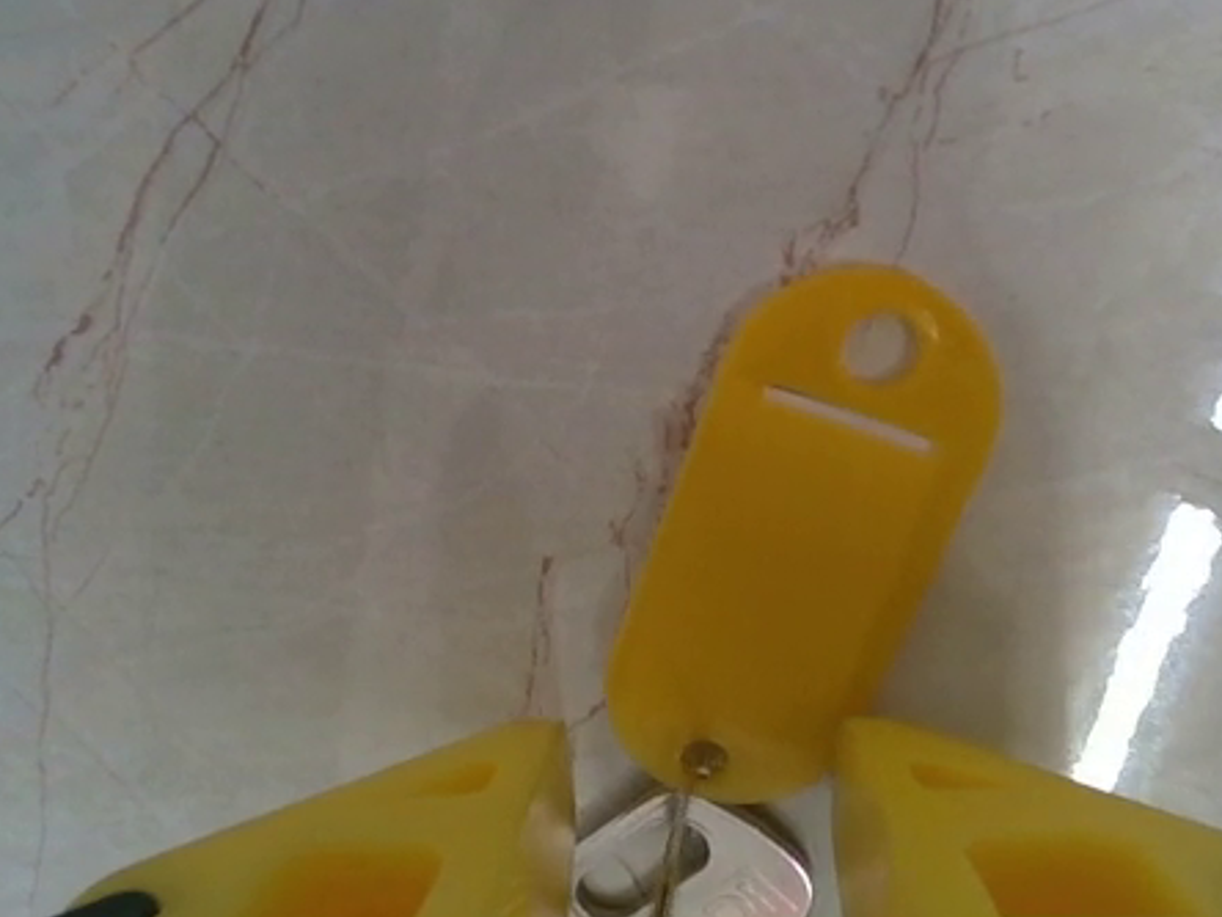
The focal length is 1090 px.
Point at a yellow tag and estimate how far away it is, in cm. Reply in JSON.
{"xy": [835, 461], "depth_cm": 8.5}
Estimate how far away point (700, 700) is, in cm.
9.2
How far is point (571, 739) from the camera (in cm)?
9.9
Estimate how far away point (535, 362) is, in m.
0.089
